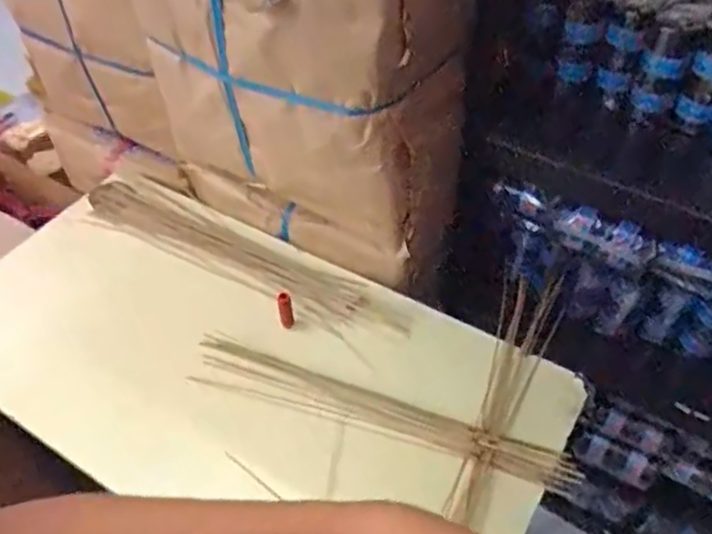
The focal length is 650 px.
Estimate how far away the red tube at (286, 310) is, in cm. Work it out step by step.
Edges: (282, 292), (288, 329)
Real size ≈ 4.7 cm
Size in pixels = √((288 - 282)² + (329 - 292)²) = 37 px
Distance = focal length × real size / size in pixels = 650 × 4.7 / 37 = 82.6 cm
